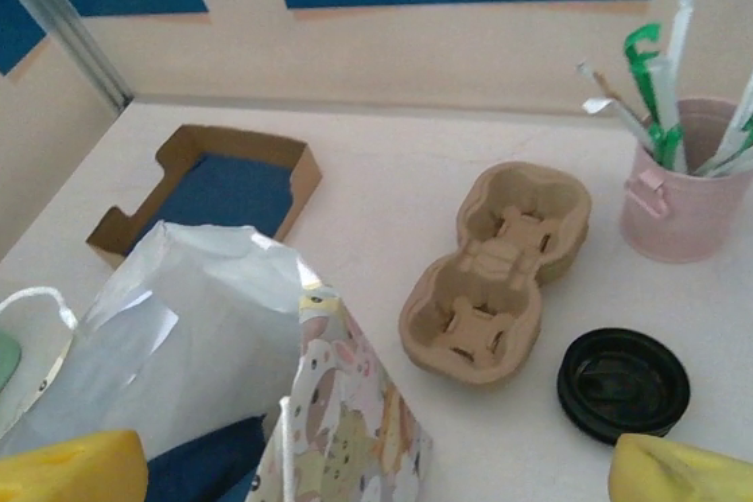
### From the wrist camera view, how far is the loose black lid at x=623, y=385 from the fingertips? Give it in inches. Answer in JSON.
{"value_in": 14.9}

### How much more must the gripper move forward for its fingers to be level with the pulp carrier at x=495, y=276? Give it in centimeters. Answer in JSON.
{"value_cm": 32.3}

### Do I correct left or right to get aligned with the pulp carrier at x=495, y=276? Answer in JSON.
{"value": "right"}

